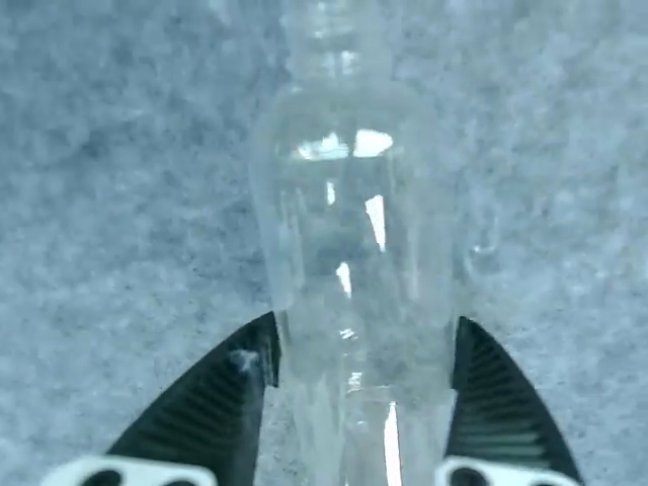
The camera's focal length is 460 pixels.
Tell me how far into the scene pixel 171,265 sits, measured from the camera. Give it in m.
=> 0.129
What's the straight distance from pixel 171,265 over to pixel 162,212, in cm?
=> 1.6
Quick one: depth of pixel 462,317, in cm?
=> 12.8
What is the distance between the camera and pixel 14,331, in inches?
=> 5.5
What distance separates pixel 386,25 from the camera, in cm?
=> 10.3
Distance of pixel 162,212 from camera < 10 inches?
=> Yes
